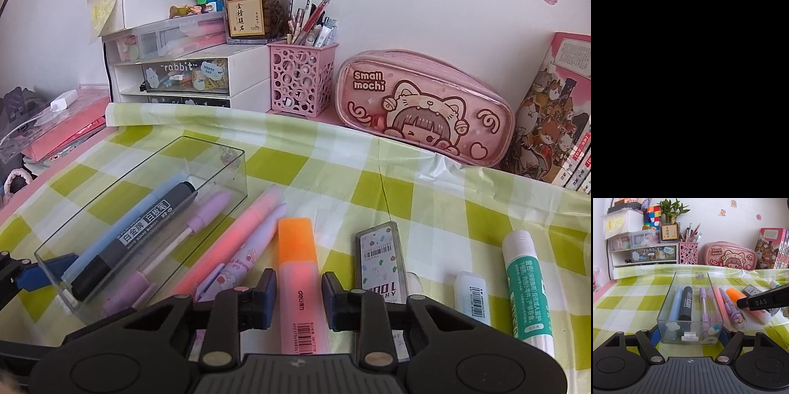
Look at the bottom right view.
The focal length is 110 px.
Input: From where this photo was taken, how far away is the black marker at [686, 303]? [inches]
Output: Approximately 7.2 inches.
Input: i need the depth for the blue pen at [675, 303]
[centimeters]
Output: I'd say 18.5 centimeters.
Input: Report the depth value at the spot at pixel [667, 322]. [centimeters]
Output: I'd estimate 10.9 centimeters.
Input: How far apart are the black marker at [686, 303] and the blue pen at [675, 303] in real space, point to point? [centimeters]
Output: Estimated: 1.8 centimeters.
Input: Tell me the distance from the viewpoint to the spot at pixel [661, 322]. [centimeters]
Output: About 10.9 centimeters.
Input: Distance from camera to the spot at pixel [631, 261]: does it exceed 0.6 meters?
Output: No.
